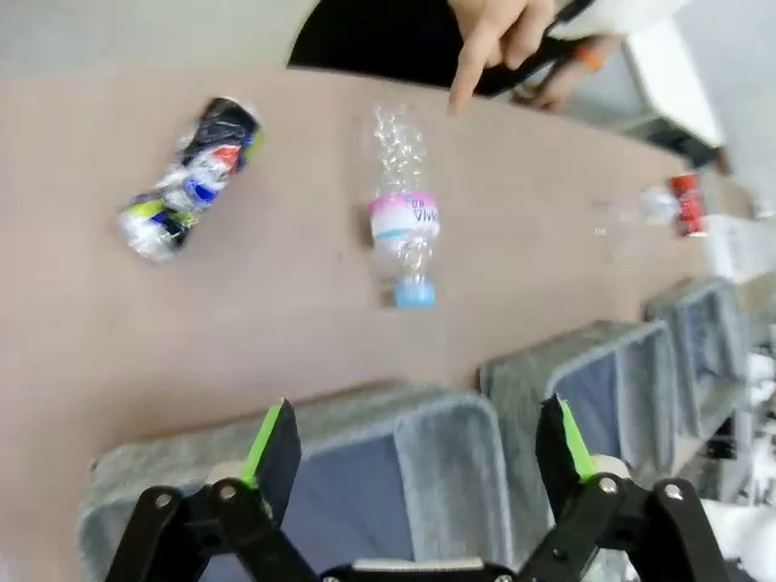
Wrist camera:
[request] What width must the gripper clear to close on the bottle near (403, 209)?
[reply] around 0.053 m
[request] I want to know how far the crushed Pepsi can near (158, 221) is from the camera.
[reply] around 0.237 m
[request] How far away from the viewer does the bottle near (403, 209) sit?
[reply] around 0.330 m
